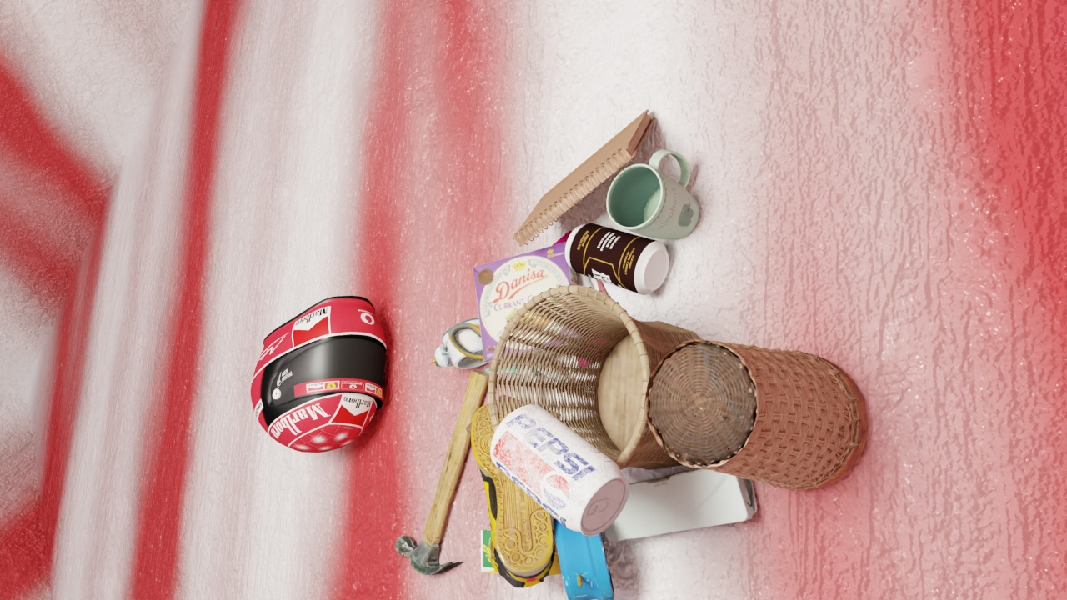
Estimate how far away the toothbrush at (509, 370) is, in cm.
114.8
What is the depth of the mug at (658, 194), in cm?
96.2
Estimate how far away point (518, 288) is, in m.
1.058
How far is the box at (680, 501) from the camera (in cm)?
91.2
